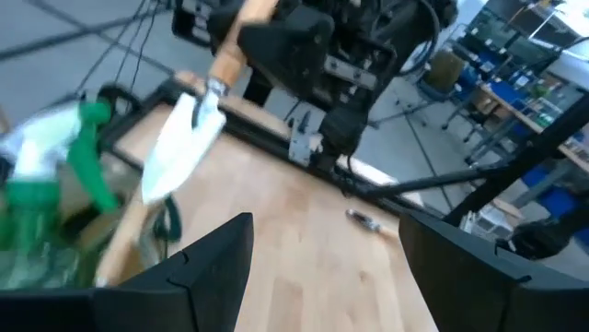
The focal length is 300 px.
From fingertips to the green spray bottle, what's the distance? 21.7 cm.
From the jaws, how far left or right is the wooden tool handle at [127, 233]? Left 14.0 cm.
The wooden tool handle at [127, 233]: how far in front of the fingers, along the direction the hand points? 9.9 cm.
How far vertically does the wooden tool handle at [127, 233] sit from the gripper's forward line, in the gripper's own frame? Down 6.8 cm.
